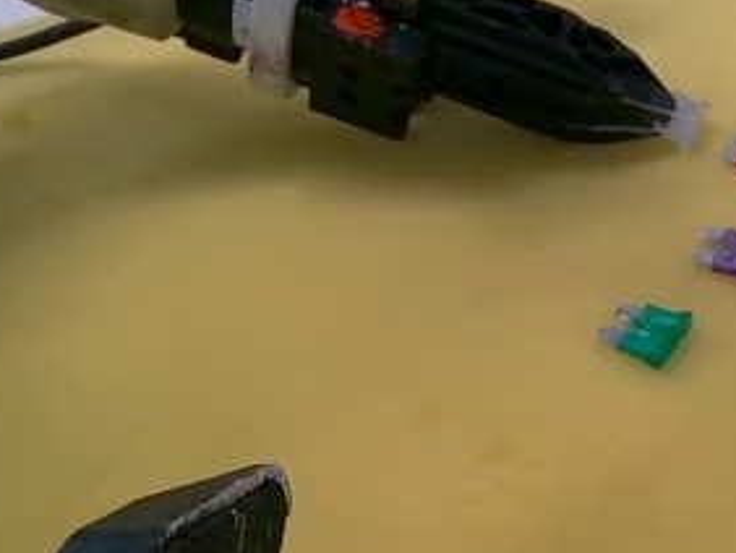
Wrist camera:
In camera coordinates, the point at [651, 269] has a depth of 26.9 centimeters.
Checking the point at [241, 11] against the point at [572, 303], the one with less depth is the point at [572, 303].
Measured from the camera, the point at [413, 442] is 23.0 centimeters away.
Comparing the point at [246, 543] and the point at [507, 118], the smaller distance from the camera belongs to the point at [246, 543].
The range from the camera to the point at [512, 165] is 31.1 centimeters.
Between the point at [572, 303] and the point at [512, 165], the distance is 6.4 centimeters.
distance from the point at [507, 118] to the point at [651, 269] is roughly 7.1 centimeters
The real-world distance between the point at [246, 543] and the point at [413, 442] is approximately 13.9 centimeters.
